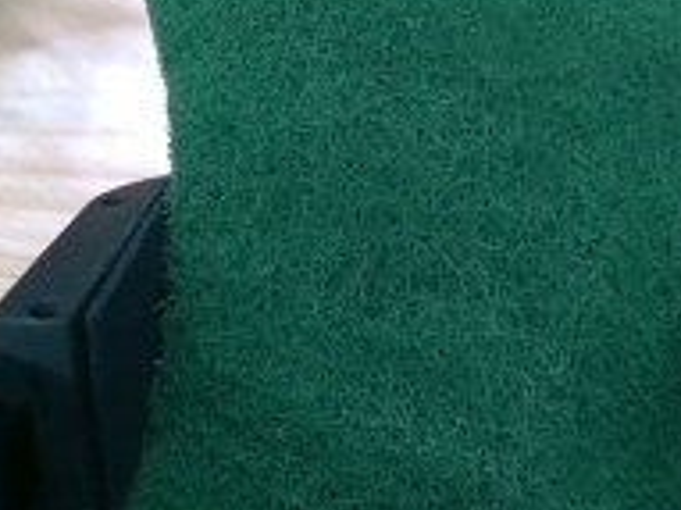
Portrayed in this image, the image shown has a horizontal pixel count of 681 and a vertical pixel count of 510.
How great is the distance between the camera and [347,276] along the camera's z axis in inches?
3.14

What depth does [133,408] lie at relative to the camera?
78mm

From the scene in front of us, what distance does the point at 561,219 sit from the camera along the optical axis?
0.264ft

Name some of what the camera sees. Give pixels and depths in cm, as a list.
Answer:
- green scouring sponge (436,315): 7.9 cm

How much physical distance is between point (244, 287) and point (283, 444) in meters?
0.016

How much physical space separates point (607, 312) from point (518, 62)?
1.10 inches

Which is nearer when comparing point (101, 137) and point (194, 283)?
point (194, 283)

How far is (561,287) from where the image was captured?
0.080 meters

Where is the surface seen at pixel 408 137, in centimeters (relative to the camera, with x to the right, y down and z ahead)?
(0.7, -1.2, 8.1)

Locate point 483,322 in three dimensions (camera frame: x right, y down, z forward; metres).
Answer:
(0.014, 0.007, 0.078)

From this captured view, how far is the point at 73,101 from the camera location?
18.2 centimetres

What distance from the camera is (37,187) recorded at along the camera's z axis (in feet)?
0.577

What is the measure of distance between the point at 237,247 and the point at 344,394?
1.9 cm

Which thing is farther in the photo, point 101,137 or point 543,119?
point 101,137

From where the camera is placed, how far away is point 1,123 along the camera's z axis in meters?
0.182

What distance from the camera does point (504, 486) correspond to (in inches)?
2.95
